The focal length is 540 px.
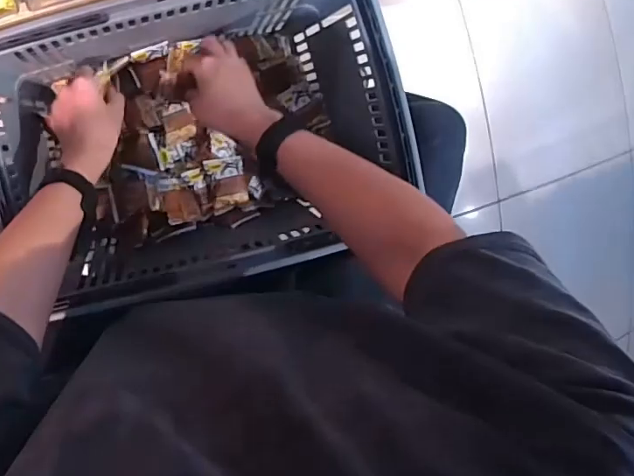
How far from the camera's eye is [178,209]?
2.235 ft

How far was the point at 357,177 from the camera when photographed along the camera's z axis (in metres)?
0.480

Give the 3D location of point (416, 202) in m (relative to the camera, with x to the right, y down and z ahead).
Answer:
(0.085, -0.028, 0.450)

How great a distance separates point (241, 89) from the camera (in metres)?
0.567

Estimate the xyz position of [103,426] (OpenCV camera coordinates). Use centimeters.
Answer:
(-10.7, 10.5, 26.3)

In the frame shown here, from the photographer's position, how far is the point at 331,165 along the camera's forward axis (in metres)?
0.496

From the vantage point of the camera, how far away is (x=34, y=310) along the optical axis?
38.3cm

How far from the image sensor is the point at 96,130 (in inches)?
21.49

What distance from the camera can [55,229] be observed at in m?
0.436

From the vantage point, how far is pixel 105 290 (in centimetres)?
56.7

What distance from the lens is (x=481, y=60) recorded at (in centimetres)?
128.0
